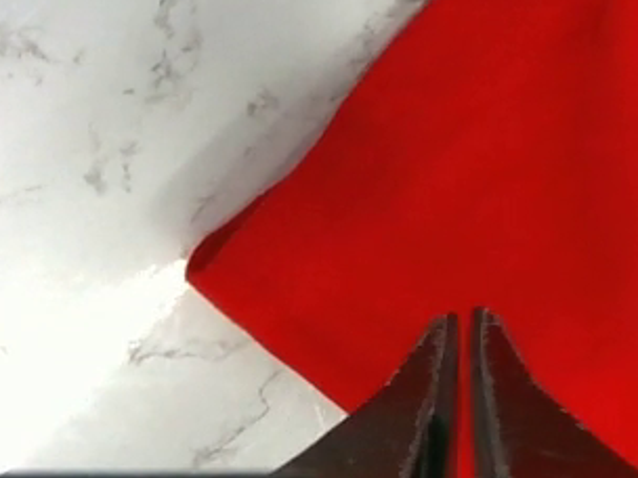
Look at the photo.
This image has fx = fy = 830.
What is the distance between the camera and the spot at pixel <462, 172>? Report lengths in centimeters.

19 cm

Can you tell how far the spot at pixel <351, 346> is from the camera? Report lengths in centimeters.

19 cm

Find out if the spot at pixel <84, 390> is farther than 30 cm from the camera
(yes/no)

No

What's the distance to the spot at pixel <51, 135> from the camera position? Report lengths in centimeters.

16 cm

